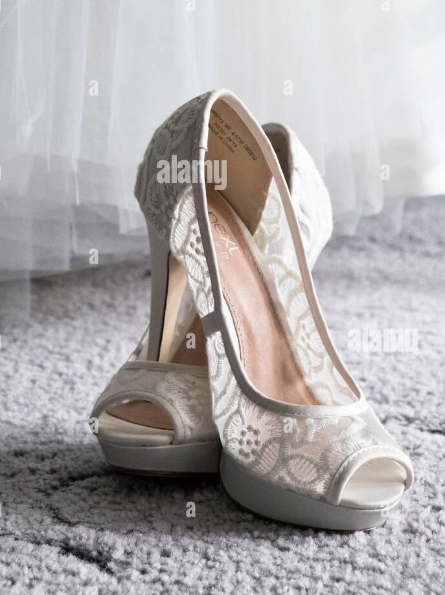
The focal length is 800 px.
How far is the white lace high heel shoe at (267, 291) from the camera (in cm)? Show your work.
Opposite edges: (173, 111), (355, 531)
True size across the line of sight: about 40.2 cm
Size in pixels = sqrt((355 - 173)^2 + (531 - 111)^2) = 458 px
Distance from the camera = focal length * true size / size in pixels = 800 * 40.2 / 458 = 70.2 cm
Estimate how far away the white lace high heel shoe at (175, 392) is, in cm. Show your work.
Opposite edges: (292, 130), (122, 470)
True size across the line of sight: about 33.7 cm
Size in pixels = sqrt((292 - 122)^2 + (470 - 130)^2) = 380 px
Distance from the camera = focal length * true size / size in pixels = 800 * 33.7 / 380 = 70.9 cm
